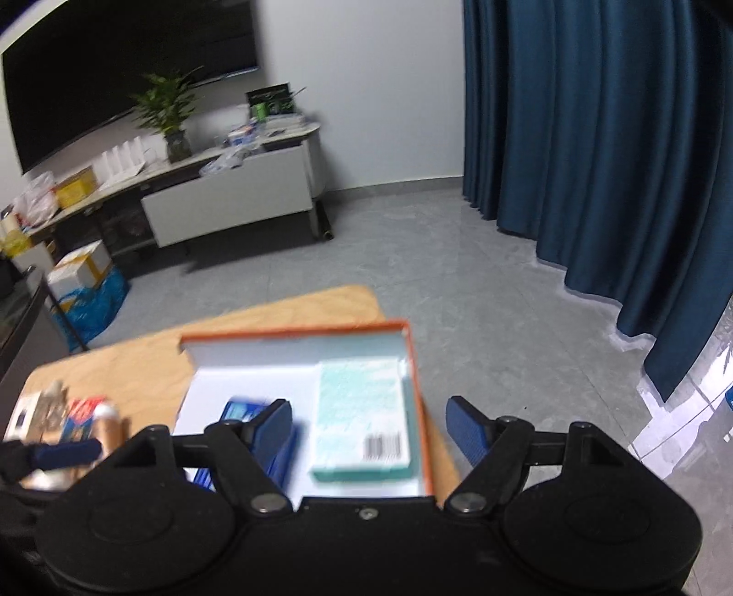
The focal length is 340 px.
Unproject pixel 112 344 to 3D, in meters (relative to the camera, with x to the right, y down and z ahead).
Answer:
(-0.937, 0.078, 0.981)

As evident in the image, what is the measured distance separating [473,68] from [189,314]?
1.490m

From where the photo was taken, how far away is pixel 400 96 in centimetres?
132.3

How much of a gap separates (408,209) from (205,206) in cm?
91.0

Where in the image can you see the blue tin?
(243,413)

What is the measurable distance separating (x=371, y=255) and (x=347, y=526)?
4.019 feet

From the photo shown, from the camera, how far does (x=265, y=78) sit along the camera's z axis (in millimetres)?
1163

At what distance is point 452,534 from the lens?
48 millimetres

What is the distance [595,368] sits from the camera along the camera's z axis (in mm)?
754

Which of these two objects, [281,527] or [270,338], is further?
[270,338]

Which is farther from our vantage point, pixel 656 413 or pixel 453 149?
pixel 453 149

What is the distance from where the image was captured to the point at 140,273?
1345 mm

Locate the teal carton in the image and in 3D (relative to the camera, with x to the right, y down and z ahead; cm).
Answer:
(362, 413), at (-0.5, 6.7, 24.6)

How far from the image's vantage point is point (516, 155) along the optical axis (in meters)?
1.086

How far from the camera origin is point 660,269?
64.7cm

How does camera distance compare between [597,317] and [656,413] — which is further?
[597,317]

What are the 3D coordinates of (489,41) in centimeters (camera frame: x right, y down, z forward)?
(46.0, -107.8, 91.8)

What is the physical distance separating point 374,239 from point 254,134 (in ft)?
2.120

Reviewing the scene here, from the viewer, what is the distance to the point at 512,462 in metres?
0.070
